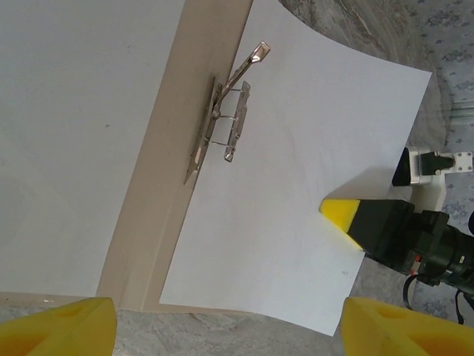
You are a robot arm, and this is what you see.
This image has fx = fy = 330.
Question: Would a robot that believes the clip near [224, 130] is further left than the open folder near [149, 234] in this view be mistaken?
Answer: Yes.

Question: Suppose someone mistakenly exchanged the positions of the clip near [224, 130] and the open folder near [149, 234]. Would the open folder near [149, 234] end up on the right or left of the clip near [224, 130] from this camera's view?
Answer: Right.

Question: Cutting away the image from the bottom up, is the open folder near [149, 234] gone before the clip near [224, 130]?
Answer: Yes.

